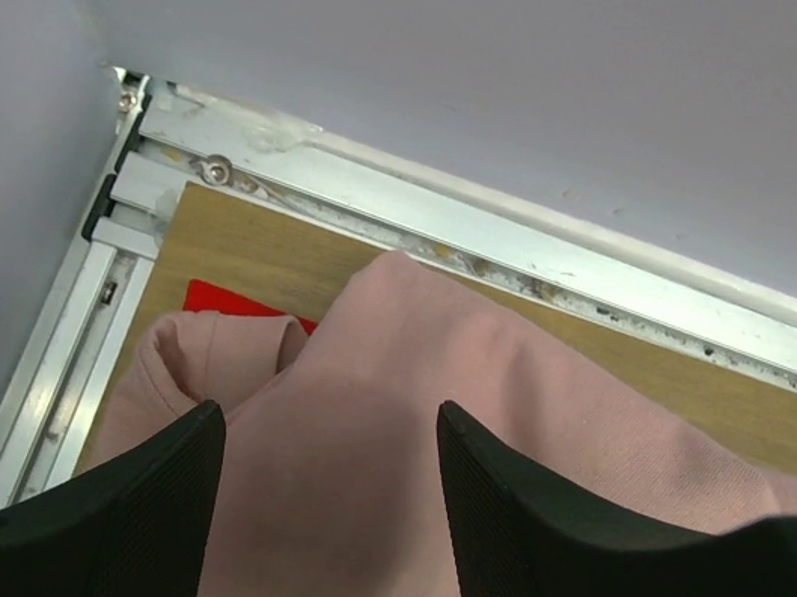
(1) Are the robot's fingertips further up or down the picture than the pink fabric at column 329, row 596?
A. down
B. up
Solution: B.
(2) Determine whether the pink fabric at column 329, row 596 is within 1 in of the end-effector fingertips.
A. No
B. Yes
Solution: A.
